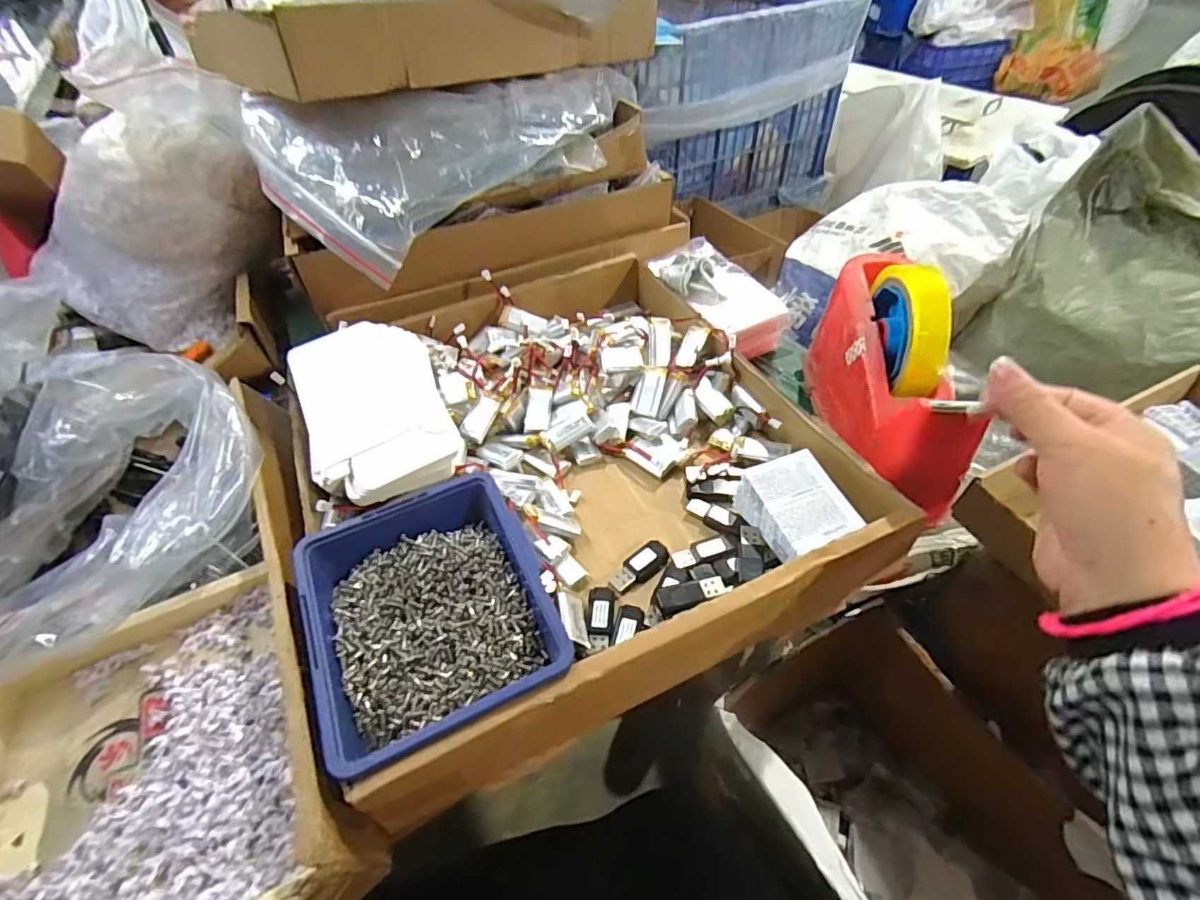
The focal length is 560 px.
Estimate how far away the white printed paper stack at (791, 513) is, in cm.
37.3
